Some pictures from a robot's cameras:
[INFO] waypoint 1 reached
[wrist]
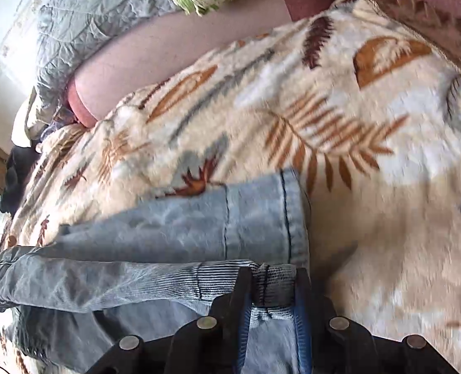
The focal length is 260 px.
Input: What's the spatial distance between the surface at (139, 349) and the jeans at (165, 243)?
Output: Close to 0.19 m.
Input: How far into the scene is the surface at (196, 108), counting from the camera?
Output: Around 0.40 m.
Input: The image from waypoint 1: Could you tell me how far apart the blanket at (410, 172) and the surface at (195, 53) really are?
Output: Looks like 0.55 m.
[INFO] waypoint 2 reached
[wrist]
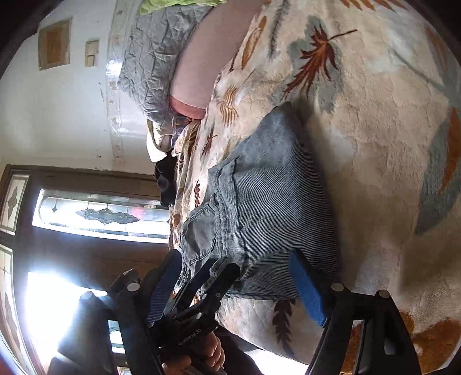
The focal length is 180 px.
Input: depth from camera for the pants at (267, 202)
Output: 0.18 m or so.
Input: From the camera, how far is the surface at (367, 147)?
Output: The depth is 0.09 m.
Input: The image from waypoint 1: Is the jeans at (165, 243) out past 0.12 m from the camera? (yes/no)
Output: Yes
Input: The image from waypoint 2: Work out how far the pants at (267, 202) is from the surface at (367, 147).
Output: Close to 0.11 m.
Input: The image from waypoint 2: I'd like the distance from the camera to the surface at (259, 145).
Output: 0.20 m.
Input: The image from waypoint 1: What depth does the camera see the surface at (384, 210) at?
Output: About 0.18 m.
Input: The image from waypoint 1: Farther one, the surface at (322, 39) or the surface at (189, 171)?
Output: The surface at (322, 39) is further away.
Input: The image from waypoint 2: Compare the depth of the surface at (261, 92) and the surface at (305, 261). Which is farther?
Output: The surface at (261, 92) is farther.
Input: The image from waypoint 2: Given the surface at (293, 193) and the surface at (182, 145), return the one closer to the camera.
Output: The surface at (293, 193), I think.
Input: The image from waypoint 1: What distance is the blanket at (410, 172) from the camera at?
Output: Close to 0.18 m.
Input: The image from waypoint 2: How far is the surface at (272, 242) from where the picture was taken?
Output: 0.16 m, roughly.
